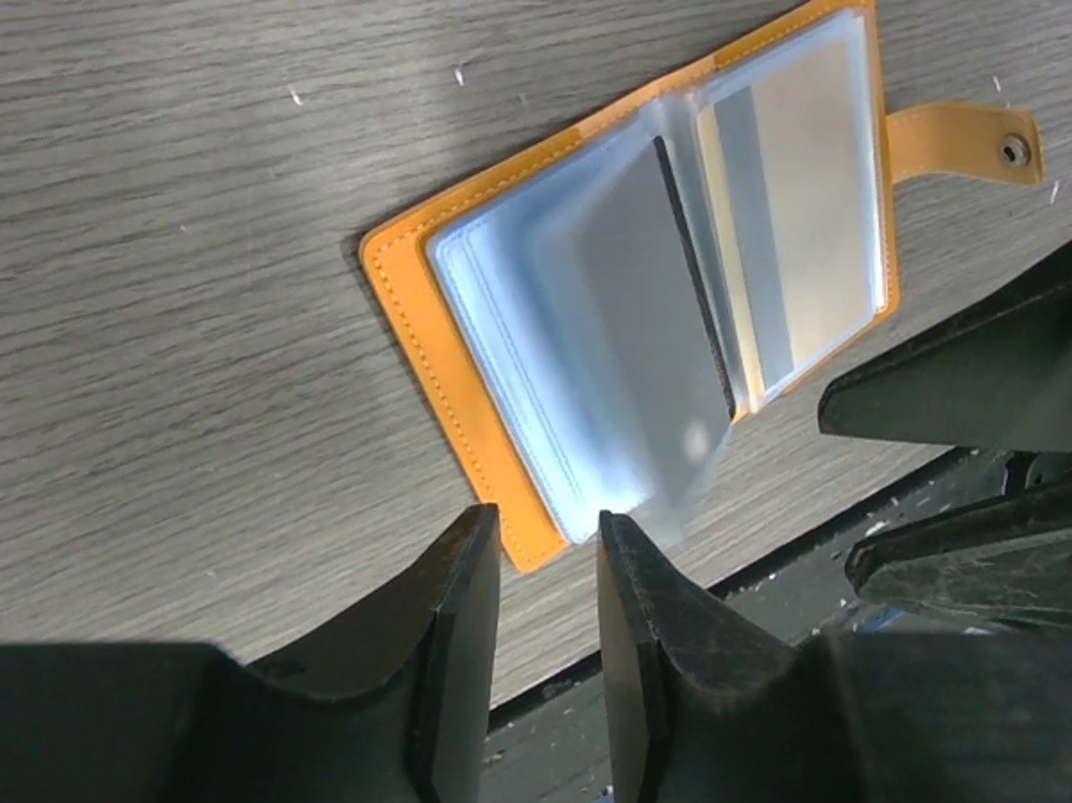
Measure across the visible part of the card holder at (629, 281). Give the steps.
Real size ≈ 17.8 cm
Opposite edges: (442, 425), (1029, 118)
Apparent size = sqrt((1029 - 442)^2 + (425 - 118)^2) = 662 px
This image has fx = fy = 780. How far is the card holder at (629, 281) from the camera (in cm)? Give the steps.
Depth = focal length * real size / apparent size = 780 * 17.8 / 662 = 21.0 cm
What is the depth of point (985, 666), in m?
0.033
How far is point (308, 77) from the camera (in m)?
0.147
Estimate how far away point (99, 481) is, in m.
0.153
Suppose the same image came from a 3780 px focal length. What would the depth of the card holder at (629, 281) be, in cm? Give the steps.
Depth = focal length * real size / apparent size = 3780 * 17.8 / 662 = 101.6 cm
